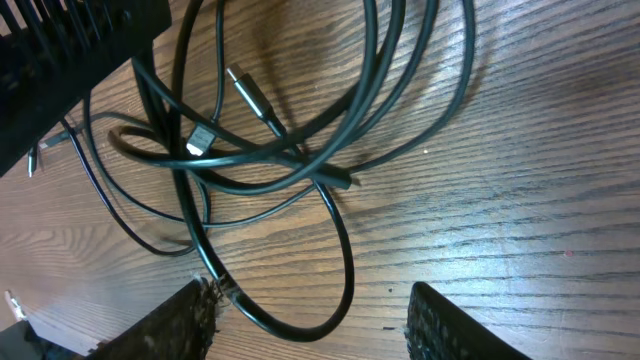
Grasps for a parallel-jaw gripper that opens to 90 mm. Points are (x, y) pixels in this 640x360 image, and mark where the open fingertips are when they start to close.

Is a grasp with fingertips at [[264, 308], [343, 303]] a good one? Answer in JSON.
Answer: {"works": true}

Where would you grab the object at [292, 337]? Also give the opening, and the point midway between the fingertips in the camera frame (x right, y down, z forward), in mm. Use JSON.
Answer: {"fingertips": [[275, 301], [319, 305]], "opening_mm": 27, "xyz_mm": [-10, 59, 154]}

